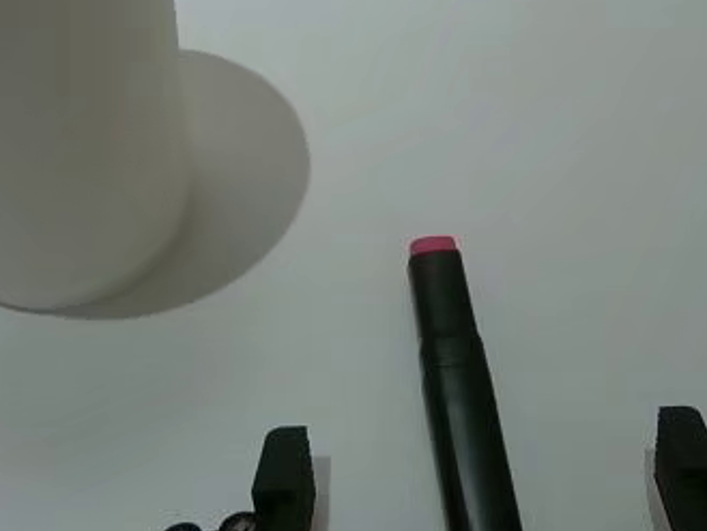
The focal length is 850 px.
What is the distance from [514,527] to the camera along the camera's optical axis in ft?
0.56

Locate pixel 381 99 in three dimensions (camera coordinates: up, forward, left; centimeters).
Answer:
(4.9, 24.9, -0.9)

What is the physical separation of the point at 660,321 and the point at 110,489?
13.4cm

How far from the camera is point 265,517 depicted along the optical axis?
15.5 centimetres

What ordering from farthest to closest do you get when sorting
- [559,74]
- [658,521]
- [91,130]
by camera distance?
[559,74] → [658,521] → [91,130]

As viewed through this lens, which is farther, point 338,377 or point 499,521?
point 338,377

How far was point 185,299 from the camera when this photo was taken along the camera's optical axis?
8.50 inches

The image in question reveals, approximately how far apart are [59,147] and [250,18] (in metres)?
0.12

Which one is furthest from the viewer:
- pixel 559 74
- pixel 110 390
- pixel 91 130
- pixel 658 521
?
pixel 559 74

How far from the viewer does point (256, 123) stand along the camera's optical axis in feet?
0.80

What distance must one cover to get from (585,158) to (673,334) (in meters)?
0.06

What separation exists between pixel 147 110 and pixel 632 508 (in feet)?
0.44

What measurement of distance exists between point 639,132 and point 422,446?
0.12 m

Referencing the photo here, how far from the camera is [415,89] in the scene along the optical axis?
0.25 m

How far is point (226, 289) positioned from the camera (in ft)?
0.71

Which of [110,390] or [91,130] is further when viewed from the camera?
[110,390]

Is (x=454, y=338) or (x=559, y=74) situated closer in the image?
(x=454, y=338)

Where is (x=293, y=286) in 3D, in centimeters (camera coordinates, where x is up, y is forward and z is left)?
(-0.5, 21.7, 1.4)

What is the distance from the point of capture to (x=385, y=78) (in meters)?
0.25

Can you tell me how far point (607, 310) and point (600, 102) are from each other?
0.237 ft

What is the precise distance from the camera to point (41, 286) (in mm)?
201

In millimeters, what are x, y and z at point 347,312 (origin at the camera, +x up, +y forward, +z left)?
(-11, 213, 1)

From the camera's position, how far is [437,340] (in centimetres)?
19.0
